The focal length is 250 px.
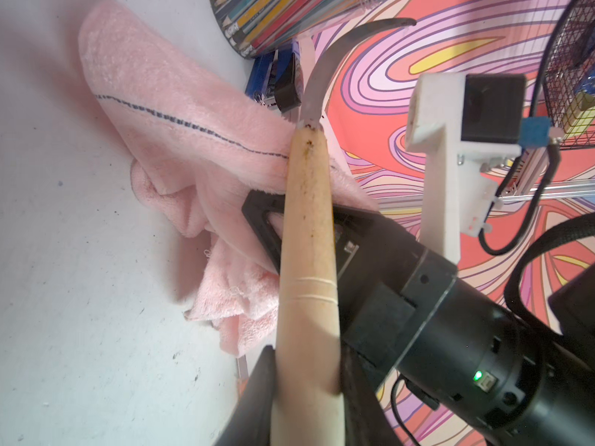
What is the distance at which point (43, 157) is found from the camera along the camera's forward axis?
127 mm

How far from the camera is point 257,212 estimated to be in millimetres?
150

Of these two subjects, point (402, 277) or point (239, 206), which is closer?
point (402, 277)

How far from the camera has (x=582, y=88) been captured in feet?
0.967

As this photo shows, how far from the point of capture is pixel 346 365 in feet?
0.241

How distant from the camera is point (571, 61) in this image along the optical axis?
1.042 ft

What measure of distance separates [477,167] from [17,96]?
228mm

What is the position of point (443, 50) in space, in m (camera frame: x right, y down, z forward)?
(0.260, -0.286, 0.429)

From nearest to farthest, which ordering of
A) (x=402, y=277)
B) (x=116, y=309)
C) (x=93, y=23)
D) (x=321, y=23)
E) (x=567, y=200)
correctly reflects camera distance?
1. (x=402, y=277)
2. (x=93, y=23)
3. (x=116, y=309)
4. (x=321, y=23)
5. (x=567, y=200)

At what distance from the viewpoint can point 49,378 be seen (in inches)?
5.01

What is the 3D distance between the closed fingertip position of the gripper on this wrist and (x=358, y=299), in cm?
3.5

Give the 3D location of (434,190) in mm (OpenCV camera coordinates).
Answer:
(73, -16, 130)

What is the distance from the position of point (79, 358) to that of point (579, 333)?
242 millimetres

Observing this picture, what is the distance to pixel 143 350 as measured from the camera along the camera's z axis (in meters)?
0.168

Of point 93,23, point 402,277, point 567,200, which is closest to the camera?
point 402,277

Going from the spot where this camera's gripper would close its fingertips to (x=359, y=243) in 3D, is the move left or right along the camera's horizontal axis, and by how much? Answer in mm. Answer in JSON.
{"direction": "right", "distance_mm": 30}

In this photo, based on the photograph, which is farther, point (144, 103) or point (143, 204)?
point (143, 204)

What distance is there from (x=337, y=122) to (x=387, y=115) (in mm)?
114

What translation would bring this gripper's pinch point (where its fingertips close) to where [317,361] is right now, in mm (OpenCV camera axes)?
(4, -11, -22)

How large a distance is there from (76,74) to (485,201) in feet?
0.772

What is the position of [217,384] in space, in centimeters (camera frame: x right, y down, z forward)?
(-7.0, 13.3, 22.4)

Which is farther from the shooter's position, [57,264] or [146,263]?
[146,263]

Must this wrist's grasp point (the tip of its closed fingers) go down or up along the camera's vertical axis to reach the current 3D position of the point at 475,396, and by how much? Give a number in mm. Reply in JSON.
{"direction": "down", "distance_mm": 25}

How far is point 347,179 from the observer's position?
15.2 centimetres

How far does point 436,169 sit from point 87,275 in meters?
0.199

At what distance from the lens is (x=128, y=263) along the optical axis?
0.162m
